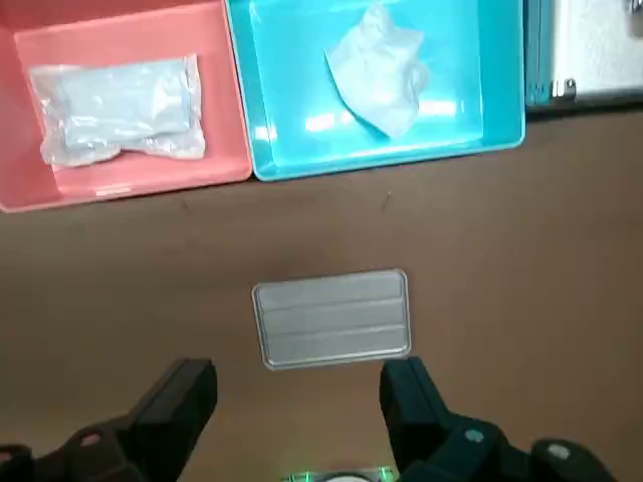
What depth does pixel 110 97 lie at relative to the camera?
20.47 inches

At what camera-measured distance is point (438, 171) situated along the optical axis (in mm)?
557

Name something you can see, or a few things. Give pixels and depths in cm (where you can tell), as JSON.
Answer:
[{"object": "blue plastic box", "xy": [492, 141], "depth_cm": 50.8}, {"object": "film-wrapped new mask", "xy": [119, 109]}, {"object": "pink plastic box", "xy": [132, 192], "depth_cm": 48.9}, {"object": "grey ribbed plate", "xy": [332, 316], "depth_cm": 60.8}]

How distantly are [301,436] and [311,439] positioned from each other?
0.018 m

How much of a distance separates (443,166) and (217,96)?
333mm

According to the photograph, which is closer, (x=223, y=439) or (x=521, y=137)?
(x=521, y=137)

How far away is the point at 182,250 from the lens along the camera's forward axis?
23.18 inches

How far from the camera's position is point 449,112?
0.538 m

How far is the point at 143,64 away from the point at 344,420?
0.619 metres

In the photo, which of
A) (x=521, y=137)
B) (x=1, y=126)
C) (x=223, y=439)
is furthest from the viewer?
(x=223, y=439)

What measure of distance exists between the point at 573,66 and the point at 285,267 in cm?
43.0

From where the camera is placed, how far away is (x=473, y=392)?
0.636m

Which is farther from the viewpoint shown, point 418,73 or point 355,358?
point 355,358

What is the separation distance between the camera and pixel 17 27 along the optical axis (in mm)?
513

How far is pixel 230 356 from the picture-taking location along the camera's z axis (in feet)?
2.058

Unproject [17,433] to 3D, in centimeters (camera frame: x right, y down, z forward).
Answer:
(-52.9, 32.5, 66.6)

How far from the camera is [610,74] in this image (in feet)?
1.293

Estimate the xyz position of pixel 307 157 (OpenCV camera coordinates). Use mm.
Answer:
(-24, -126, 557)
